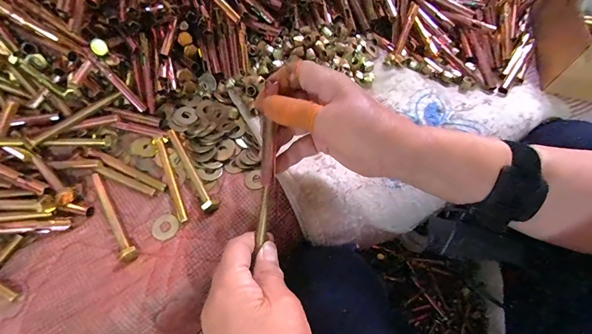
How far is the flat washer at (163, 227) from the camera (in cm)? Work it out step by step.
Endpoints: (151, 227), (179, 227)
Physical span ≈ 2.7 cm
Apparent span = 179 - 151 = 28 px
Focal length ≈ 320 px
Distance from the camera = focal length × physical span / apparent span = 320 × 2.7 / 28 = 30.9 cm
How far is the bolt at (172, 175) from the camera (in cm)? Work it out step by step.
Endpoints: (157, 137), (183, 223)
Physical span ≈ 9.2 cm
Apparent span = √((183 - 157)² + (223 - 137)²) = 90 px
Distance from the camera = focal length × physical span / apparent span = 320 × 9.2 / 90 = 32.7 cm
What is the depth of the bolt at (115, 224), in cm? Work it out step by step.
Endpoints: (91, 175), (135, 260)
Physical span ≈ 9.1 cm
Apparent span = √((135 - 91)² + (260 - 175)²) = 96 px
Distance from the camera = focal length × physical span / apparent span = 320 × 9.1 / 96 = 30.3 cm
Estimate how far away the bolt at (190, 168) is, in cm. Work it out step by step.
Endpoints: (167, 132), (214, 210)
Physical span ≈ 9.5 cm
Apparent span = √((214 - 167)² + (210 - 132)²) = 91 px
Distance from the camera = focal length × physical span / apparent span = 320 × 9.5 / 91 = 33.4 cm
